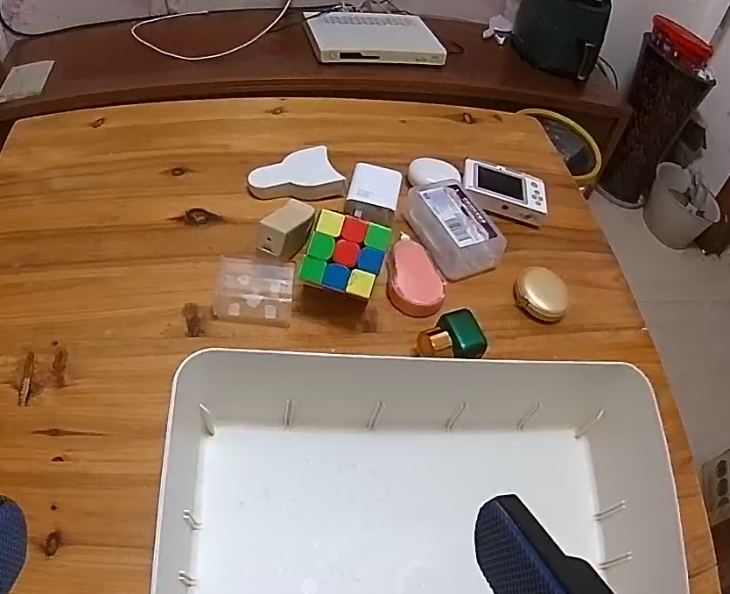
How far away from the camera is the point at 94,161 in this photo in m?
0.482

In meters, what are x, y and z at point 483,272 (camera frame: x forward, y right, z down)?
(0.469, 0.105, -0.023)

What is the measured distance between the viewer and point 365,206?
0.462 meters

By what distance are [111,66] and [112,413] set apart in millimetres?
1071

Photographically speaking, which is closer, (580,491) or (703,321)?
(580,491)

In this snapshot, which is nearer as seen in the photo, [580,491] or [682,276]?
[580,491]

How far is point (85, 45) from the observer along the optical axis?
115.2 cm

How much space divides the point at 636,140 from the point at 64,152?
154.8cm

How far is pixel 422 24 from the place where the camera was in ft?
4.267

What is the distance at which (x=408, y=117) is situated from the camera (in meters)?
0.598

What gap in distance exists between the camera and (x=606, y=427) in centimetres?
36.3

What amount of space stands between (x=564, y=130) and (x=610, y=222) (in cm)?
42.2

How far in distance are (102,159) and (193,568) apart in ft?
1.319

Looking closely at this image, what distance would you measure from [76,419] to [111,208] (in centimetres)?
21.0

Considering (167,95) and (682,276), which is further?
(682,276)

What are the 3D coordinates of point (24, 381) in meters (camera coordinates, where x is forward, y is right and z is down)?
(0.333, -0.246, 0.059)

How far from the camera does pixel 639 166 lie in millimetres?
1520

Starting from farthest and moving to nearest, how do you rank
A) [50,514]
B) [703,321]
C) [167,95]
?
[703,321] > [167,95] > [50,514]

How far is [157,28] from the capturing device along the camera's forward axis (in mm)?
1222

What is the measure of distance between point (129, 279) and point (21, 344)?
10.2 cm

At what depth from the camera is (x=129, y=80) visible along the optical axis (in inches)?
41.65

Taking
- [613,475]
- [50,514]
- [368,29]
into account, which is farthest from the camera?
[368,29]

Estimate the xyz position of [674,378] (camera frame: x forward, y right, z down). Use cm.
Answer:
(127.2, 85.0, 19.1)
